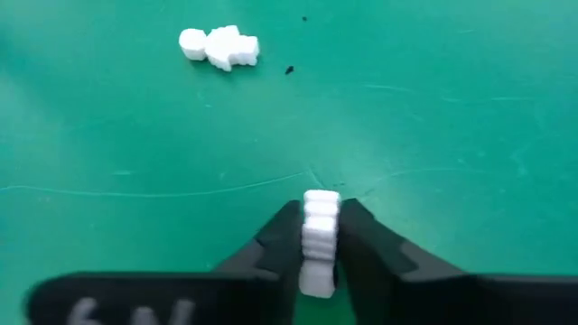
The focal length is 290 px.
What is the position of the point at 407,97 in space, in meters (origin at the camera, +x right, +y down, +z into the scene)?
(0.046, -0.026, 0.115)

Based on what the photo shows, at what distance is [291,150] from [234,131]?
24mm

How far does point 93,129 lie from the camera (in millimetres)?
123

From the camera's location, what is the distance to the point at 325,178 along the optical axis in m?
0.108

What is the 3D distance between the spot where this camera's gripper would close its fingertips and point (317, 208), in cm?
1.5

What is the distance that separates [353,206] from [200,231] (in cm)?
5.5

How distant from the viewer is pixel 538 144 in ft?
0.345

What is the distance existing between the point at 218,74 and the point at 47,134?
0.253 feet

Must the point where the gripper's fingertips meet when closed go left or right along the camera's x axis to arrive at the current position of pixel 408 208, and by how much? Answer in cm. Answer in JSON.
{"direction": "right", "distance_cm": 3.1}

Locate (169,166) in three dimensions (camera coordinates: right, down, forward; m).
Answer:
(-0.047, 0.001, 0.115)

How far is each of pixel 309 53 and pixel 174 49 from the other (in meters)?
0.061

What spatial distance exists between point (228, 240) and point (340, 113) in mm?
64

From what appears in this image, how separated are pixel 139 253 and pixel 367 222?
0.080 meters

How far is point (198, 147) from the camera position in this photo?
0.116 metres

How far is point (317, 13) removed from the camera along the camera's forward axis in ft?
0.435

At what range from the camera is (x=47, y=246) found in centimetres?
10.8

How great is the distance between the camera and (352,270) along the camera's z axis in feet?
0.268

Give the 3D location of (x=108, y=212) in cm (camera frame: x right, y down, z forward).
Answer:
(-6.9, 1.9, 11.1)

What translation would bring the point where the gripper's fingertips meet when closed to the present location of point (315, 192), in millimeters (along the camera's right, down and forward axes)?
(-2, -9, -9)

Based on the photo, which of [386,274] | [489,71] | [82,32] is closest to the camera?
[386,274]

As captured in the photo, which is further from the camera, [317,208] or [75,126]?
[75,126]

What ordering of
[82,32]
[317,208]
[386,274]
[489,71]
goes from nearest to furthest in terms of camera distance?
1. [386,274]
2. [317,208]
3. [489,71]
4. [82,32]

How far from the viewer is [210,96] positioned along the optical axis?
0.123m

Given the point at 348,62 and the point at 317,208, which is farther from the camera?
the point at 348,62

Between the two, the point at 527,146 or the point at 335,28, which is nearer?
the point at 527,146

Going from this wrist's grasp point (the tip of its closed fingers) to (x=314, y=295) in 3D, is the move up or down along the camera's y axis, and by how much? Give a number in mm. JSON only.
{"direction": "down", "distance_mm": 23}

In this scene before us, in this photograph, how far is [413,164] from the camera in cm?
10.6
